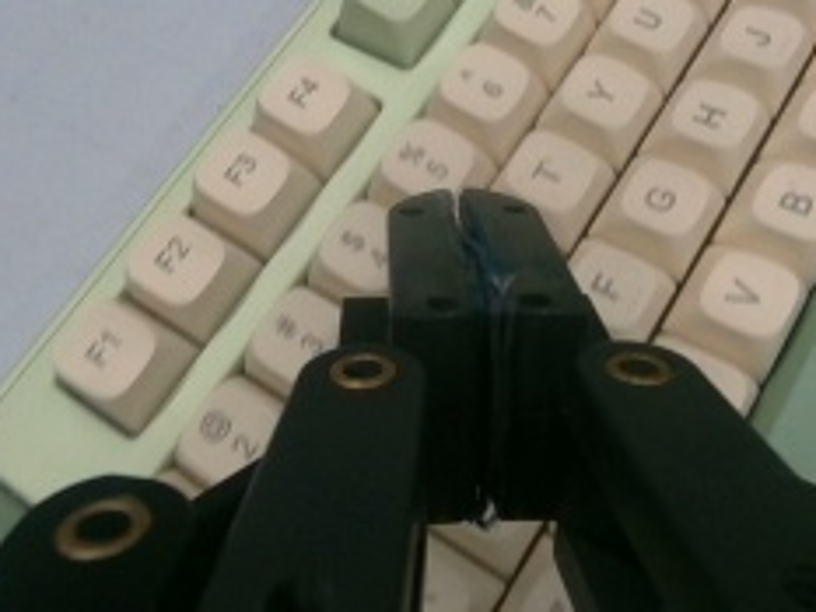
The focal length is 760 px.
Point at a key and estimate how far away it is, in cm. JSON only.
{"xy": [120, 354], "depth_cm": 12.4}
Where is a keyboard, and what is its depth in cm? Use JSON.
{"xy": [786, 82], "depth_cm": 13.6}
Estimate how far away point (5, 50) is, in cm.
21.2
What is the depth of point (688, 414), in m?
0.07
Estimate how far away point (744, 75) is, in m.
0.14
